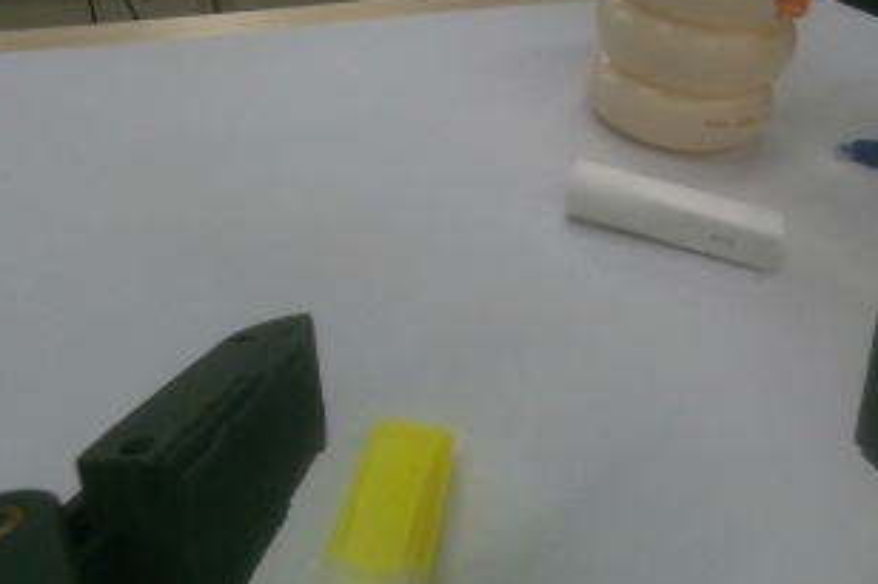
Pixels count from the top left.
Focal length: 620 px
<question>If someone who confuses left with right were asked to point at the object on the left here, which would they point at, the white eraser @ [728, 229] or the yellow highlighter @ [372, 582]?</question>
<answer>the white eraser</answer>
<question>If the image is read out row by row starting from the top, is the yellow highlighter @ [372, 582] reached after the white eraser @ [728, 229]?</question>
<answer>yes</answer>
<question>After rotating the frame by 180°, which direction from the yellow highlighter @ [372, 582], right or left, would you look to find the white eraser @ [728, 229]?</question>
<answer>left</answer>
